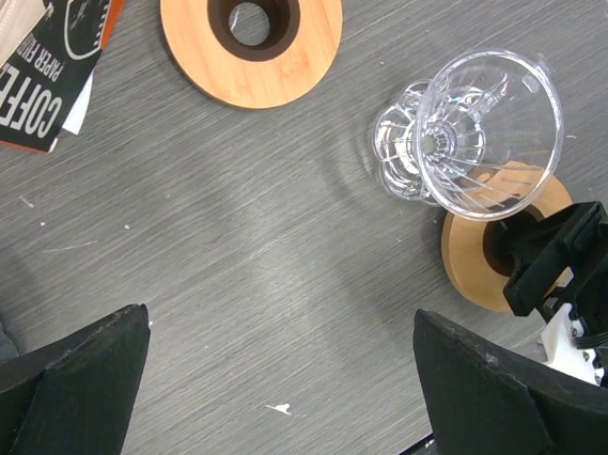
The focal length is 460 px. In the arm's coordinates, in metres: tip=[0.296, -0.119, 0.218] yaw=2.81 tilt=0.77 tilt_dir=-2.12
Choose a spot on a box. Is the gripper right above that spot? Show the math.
Box: at (33, 96)
Spot straight below the gripper: (228, 250)
Offset right in the image: about -0.108 m
Offset up in the image: about 0.092 m
Image right, in the arm's axes = (cos(yaw), sin(yaw)) = (cos(2.81), sin(2.81)) = (-0.946, 0.326)
Image up, in the arm's axes = (-sin(yaw), cos(yaw)) = (-0.326, -0.946)
Move = offset right * image right + offset up * image up = -0.108 * (-0.946, 0.326) + 0.092 * (-0.326, -0.946) = (0.072, -0.122) m
Target = tip + move = (0.296, -0.119) + (0.072, -0.122) = (0.368, -0.241) m
Distance to move = sqrt(0.072^2 + (-0.122)^2) = 0.142 m
Lined up (within 0.02 m)? 0.142 >= 0.02, so no
